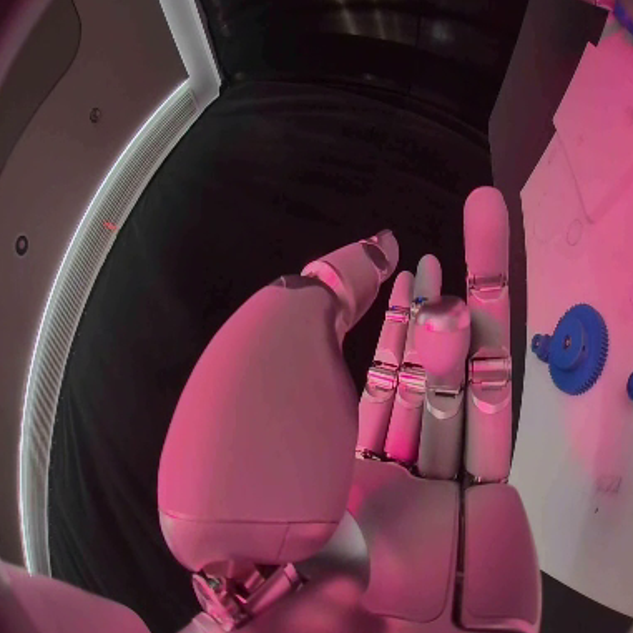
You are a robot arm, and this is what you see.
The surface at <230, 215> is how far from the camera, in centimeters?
86.3 cm
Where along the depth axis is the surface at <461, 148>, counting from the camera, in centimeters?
76.6 cm
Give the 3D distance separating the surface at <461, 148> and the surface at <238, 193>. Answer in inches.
38.3 in
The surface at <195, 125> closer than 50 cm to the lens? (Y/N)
N
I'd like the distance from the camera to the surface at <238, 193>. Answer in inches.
34.9 in
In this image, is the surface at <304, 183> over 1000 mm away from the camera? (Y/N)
N
